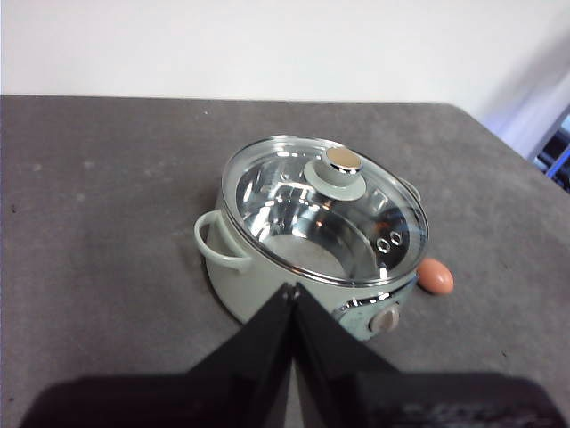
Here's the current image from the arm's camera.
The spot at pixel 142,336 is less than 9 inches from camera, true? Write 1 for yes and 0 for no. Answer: 0
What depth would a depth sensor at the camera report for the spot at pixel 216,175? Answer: 25.4 inches.
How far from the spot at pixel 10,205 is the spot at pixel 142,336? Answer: 9.7 inches.
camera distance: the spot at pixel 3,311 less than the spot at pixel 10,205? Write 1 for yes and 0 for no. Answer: 1
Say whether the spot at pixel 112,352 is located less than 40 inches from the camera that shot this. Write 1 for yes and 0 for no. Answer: 1
